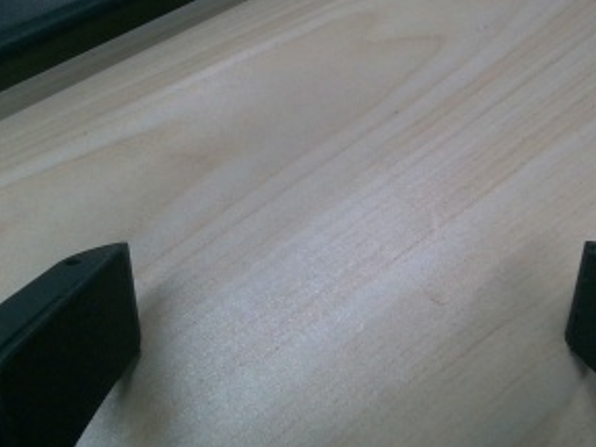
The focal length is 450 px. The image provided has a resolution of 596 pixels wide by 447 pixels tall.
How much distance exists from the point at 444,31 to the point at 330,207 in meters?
0.10

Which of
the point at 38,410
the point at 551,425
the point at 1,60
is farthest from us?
the point at 1,60

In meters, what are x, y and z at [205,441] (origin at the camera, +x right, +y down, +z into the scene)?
(-0.024, 0.057, 0.115)

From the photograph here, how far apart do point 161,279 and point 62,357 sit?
2.51 inches

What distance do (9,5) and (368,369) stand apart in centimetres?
19.8

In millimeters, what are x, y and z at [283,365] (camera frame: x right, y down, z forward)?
(-4, 40, 124)

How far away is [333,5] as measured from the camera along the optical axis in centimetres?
19.6

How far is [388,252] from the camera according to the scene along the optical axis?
5.50 inches

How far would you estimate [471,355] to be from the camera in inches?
4.87

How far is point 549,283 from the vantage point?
0.436 ft

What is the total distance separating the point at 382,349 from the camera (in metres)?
0.12

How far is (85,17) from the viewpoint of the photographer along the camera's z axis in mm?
180

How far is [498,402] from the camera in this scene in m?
0.12

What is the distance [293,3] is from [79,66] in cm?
9.4

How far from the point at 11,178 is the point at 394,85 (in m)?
0.14

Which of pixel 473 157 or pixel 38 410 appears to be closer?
pixel 38 410

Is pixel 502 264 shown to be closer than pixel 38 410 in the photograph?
No

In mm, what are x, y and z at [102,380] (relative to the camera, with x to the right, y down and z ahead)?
(-37, 30, 85)

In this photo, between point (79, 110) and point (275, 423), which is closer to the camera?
point (275, 423)

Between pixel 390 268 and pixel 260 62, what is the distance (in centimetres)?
10.0

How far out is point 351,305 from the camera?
13.2cm

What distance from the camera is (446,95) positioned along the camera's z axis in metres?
0.17

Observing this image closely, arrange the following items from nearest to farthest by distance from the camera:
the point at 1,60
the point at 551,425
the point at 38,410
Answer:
the point at 38,410
the point at 551,425
the point at 1,60
